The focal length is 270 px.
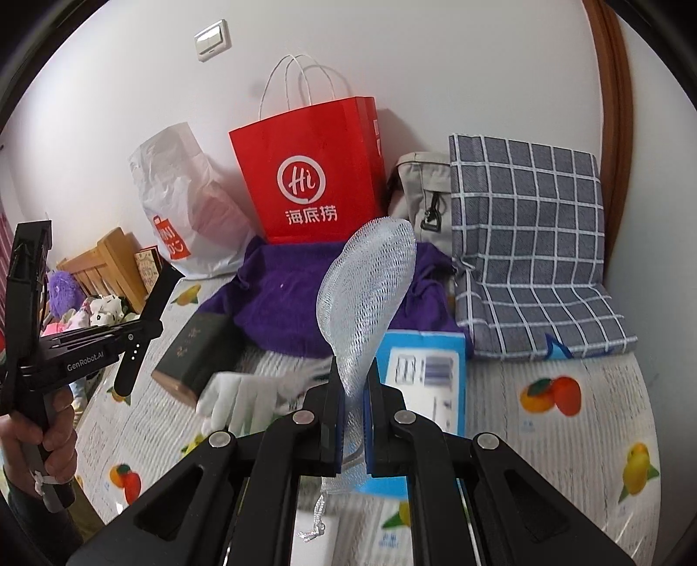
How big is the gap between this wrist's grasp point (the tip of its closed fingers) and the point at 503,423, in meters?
0.197

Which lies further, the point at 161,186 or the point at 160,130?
the point at 160,130

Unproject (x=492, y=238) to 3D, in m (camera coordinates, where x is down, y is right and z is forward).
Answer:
(-0.078, 0.186, 0.321)

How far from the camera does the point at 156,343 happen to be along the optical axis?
39.8cm

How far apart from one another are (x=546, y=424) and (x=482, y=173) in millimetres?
306

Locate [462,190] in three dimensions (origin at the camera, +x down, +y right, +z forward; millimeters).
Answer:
(-134, 139, 305)

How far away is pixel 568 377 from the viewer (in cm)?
22.9

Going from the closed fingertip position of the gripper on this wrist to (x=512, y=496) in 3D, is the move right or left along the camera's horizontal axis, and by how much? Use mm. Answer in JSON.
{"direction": "right", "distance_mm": 35}

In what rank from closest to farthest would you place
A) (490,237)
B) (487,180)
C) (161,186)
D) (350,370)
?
(350,370)
(487,180)
(490,237)
(161,186)

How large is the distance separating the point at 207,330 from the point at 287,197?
25.5cm

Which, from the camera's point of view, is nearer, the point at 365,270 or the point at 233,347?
the point at 365,270

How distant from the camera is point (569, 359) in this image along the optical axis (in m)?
0.246

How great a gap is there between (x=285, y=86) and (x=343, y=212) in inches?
11.66

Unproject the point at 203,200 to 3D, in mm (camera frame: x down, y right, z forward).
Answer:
(-174, -274, 413)

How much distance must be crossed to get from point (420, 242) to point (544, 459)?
354mm

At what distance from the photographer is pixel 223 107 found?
429mm

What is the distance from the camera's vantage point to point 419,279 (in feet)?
1.203

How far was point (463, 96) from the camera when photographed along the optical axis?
0.348 metres

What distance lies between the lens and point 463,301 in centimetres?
31.3

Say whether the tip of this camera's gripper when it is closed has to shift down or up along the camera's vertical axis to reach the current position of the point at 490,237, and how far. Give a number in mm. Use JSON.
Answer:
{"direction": "up", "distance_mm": 116}

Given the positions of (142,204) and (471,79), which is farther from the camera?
(142,204)

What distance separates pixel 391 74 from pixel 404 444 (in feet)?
1.710

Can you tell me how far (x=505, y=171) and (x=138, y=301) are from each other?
118.4 centimetres

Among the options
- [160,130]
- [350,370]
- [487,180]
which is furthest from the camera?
[160,130]

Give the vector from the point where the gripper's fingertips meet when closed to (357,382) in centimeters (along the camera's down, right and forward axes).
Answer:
(-0.4, 0.0, -3.1)

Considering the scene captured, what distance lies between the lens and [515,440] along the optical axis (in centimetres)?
20.1

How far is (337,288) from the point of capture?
4.18 inches
